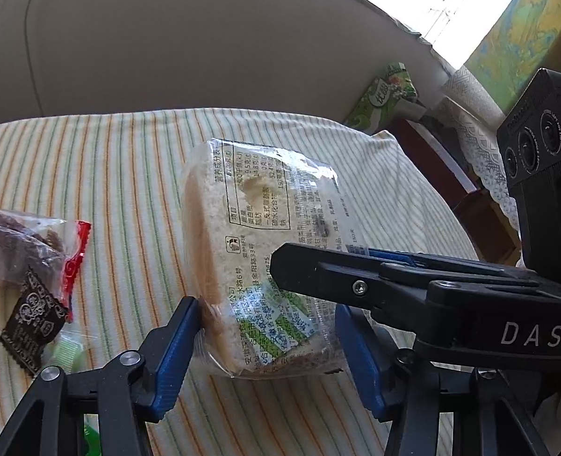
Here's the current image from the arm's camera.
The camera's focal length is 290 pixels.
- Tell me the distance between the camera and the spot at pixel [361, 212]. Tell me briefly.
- The depth of the spot at pixel [361, 212] is 25.0 cm.
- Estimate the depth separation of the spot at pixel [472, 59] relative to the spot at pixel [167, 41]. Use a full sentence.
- Taking the spot at pixel [167, 41] as the reference, the spot at pixel [472, 59] is farther away by 34.3 cm.
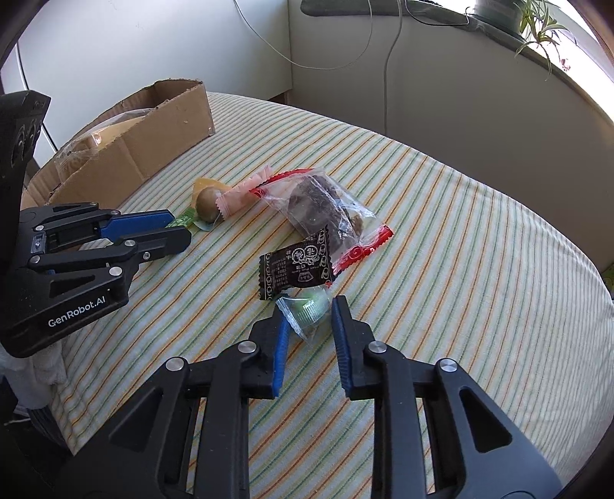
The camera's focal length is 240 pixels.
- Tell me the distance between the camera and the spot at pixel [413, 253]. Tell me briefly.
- The depth of the spot at pixel [413, 253] is 14.2 cm.
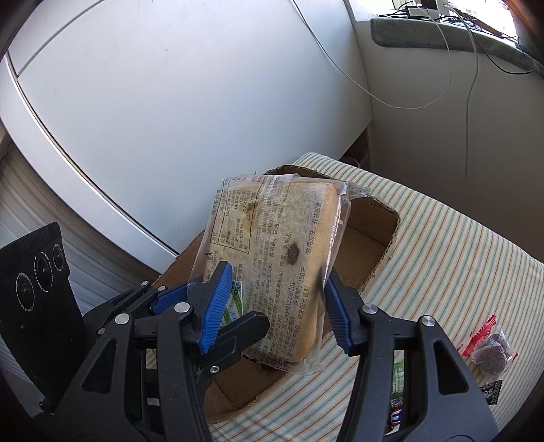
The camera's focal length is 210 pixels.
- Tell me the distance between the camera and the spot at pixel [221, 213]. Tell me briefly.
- The depth of the spot at pixel [221, 213] is 12.9 cm.
